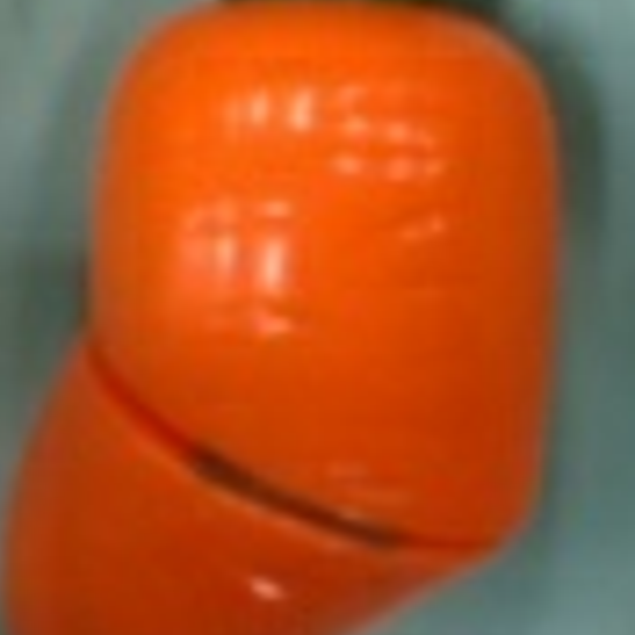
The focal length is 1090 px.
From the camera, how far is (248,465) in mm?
70

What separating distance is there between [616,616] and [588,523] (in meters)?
0.010

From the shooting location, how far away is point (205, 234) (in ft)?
0.228

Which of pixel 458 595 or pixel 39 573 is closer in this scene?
pixel 39 573

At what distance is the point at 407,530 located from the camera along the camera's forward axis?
0.232ft

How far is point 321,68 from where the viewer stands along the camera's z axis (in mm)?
68

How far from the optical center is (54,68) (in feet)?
0.313

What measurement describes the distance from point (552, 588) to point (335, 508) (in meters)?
0.046

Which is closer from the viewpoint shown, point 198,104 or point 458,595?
point 198,104

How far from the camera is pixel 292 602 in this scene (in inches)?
2.94

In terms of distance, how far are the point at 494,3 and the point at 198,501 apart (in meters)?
0.048

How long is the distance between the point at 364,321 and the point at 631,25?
40mm

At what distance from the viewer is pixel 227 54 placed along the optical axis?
70mm

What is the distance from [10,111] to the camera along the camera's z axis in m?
0.097

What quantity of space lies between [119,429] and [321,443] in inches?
0.59

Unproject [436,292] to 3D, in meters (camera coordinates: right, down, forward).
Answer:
(0.007, -0.002, 0.068)

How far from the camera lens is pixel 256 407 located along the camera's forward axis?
0.069m

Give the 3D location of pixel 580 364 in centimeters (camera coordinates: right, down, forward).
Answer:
(2.5, 0.4, 10.1)

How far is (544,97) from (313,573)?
0.036m

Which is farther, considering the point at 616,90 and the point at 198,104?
the point at 616,90

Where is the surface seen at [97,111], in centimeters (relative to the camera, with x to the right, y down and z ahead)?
(-1.9, -1.8, 9.6)
